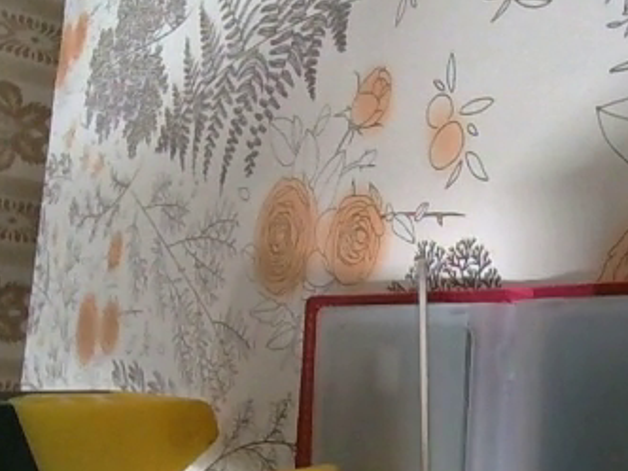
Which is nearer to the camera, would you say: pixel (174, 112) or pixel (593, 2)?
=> Pixel (593, 2).
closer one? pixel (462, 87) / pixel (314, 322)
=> Pixel (462, 87).
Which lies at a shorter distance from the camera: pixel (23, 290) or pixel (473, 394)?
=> Pixel (473, 394).
